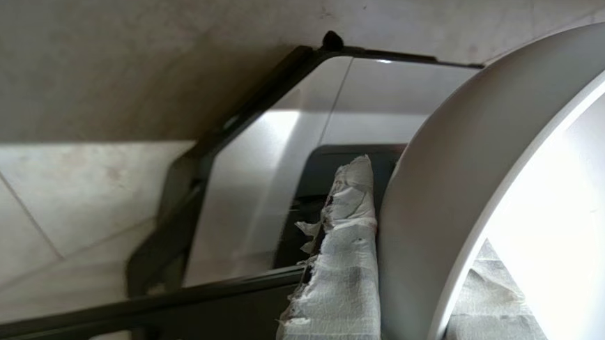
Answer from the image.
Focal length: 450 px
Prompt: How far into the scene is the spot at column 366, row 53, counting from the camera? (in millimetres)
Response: 473

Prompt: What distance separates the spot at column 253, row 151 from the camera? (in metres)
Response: 0.451

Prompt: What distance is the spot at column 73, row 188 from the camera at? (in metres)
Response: 0.623

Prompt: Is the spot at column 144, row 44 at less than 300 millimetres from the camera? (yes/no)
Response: no

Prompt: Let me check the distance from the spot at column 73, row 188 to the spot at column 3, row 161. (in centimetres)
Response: 7.9

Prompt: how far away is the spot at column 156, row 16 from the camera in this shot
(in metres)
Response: 0.609

